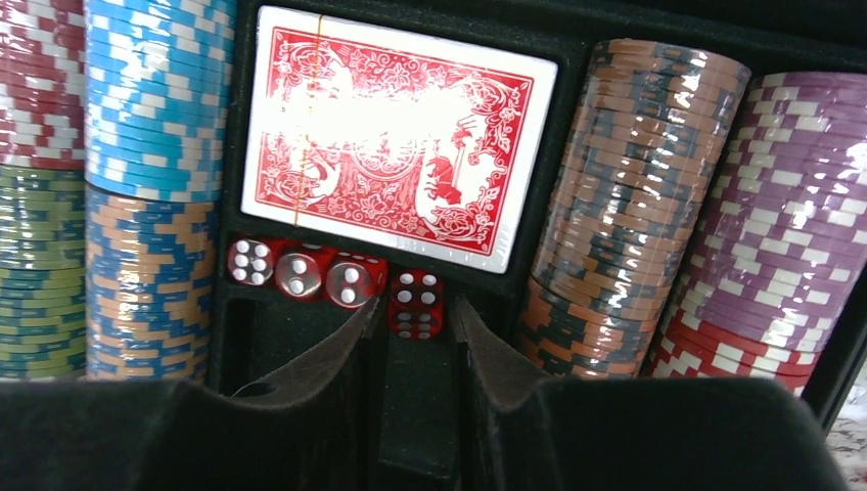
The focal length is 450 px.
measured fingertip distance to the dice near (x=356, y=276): 2cm
